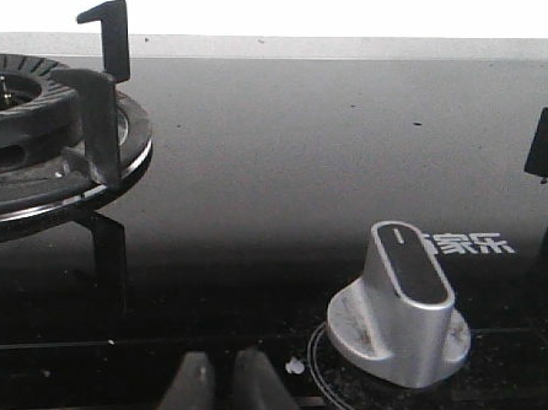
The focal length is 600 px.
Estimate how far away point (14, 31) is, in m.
0.549
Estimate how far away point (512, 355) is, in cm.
20.4
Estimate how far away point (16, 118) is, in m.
0.286
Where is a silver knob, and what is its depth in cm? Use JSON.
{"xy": [395, 323], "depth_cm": 17.2}
